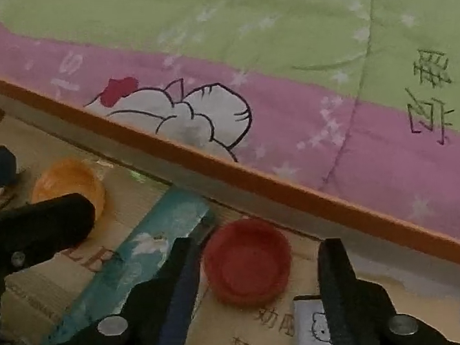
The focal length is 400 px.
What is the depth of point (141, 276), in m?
0.13
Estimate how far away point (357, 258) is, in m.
0.14
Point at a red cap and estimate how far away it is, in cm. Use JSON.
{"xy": [247, 263], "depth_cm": 13.9}
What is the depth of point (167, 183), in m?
0.16
